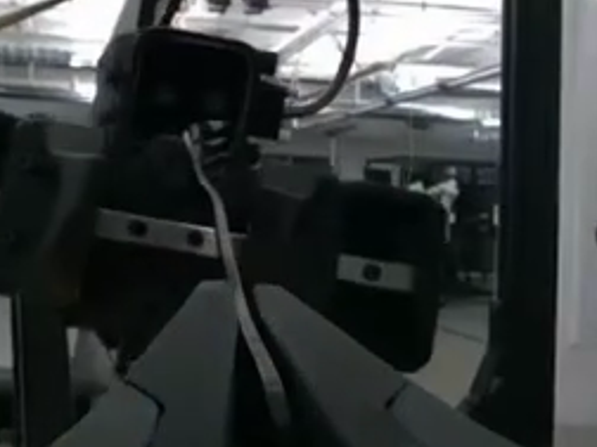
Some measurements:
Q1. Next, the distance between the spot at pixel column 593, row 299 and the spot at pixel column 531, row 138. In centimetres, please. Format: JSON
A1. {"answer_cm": 423.0}

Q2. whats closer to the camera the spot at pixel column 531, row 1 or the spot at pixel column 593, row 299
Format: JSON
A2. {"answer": "spot at pixel column 531, row 1"}

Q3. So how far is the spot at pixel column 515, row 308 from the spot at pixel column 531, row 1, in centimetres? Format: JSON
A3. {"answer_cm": 23.4}

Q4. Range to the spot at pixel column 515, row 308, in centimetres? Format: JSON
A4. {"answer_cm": 60.8}

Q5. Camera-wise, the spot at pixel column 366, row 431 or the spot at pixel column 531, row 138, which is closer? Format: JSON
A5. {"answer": "spot at pixel column 366, row 431"}

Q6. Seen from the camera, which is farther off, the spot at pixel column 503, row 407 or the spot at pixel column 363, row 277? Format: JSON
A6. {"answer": "spot at pixel column 503, row 407"}

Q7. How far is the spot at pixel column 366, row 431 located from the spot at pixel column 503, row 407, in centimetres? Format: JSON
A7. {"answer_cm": 57.1}

